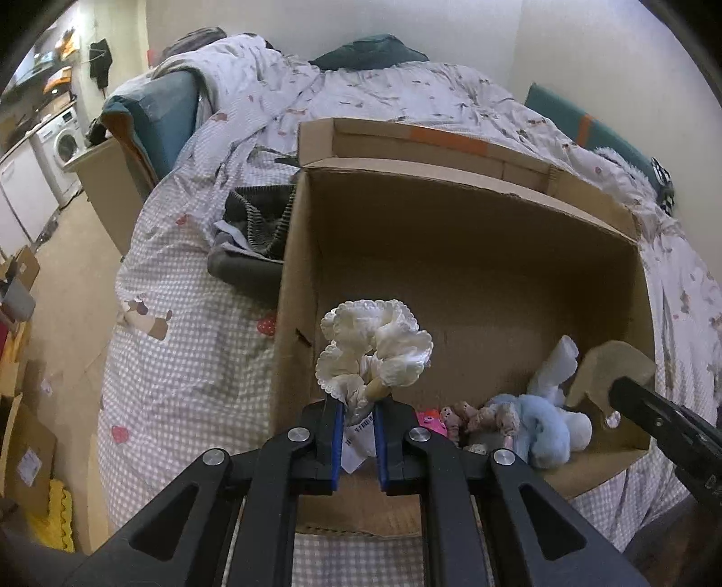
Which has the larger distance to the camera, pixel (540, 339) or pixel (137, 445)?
pixel (540, 339)
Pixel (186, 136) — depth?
15.4 inches
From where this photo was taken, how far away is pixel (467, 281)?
9.2 inches
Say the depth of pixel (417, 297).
9.0 inches
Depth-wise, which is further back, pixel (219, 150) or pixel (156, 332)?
pixel (219, 150)
